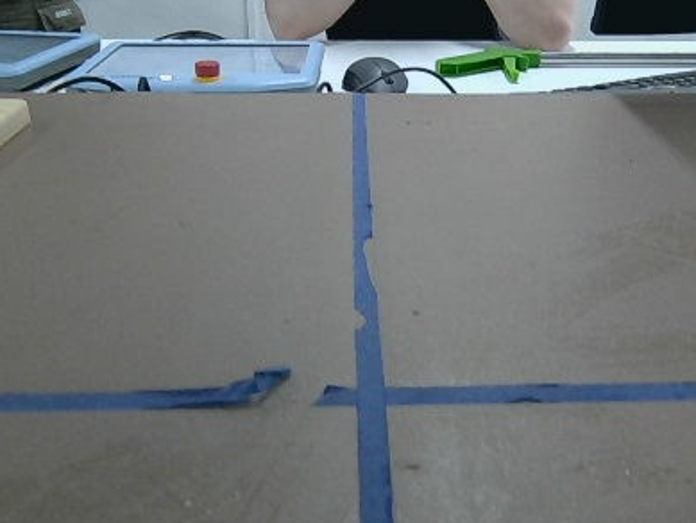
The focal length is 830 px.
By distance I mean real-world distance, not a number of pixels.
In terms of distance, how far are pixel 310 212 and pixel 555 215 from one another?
134 mm

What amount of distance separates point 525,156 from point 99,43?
81.4cm

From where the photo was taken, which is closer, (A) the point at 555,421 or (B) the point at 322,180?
(A) the point at 555,421

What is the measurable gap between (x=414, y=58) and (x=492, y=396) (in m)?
0.964

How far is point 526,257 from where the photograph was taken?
0.403 m

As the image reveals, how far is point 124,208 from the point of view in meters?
0.454

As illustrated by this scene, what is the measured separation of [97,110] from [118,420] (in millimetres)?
376

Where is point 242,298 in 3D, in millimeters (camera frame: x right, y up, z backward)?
(-46, -16, -369)

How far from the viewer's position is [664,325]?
1.137ft

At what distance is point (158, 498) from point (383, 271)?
0.541 ft

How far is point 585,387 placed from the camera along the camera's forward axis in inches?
12.09

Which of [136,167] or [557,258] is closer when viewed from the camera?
[557,258]

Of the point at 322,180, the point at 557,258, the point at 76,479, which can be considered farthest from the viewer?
the point at 322,180

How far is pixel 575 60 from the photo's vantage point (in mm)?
1161

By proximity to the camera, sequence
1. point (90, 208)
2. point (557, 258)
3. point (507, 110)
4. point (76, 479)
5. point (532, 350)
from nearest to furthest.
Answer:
point (76, 479) < point (532, 350) < point (557, 258) < point (90, 208) < point (507, 110)

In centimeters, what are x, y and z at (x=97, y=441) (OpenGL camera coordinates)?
(-8.3, -5.9, -28.4)

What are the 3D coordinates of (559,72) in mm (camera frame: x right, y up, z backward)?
(294, 263, -1126)

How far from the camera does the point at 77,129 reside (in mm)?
572

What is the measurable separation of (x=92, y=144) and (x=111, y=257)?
0.554ft

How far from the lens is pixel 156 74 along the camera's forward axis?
99.4 centimetres

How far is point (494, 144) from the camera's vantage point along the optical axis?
1.802ft

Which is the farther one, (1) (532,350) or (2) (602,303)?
(2) (602,303)

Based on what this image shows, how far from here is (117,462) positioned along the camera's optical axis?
10.78 inches
